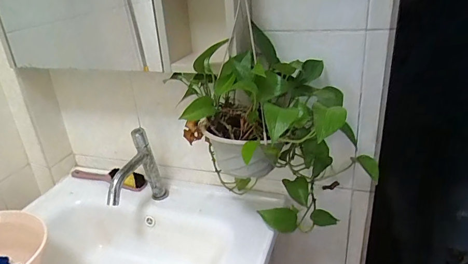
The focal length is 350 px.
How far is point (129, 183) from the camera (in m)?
0.927
